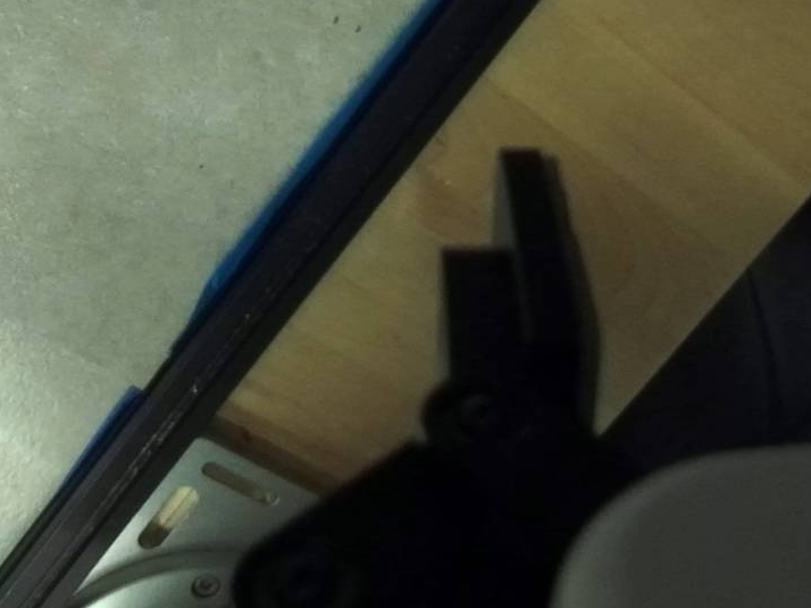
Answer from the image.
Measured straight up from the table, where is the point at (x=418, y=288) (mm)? approx. 0 mm
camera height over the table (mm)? approx. 353 mm
